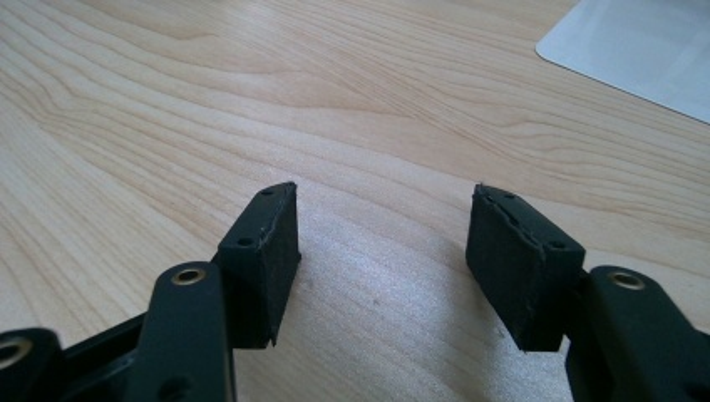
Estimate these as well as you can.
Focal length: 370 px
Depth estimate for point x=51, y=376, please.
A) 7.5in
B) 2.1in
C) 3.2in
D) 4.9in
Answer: B) 2.1in
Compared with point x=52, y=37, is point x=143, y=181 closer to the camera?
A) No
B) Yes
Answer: B) Yes
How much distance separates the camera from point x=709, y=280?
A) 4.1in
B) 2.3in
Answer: A) 4.1in
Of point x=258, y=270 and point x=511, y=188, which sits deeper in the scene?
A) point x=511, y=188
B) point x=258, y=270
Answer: A) point x=511, y=188
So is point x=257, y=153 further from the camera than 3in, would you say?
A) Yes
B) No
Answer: A) Yes
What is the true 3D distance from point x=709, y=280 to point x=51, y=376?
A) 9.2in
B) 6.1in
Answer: B) 6.1in
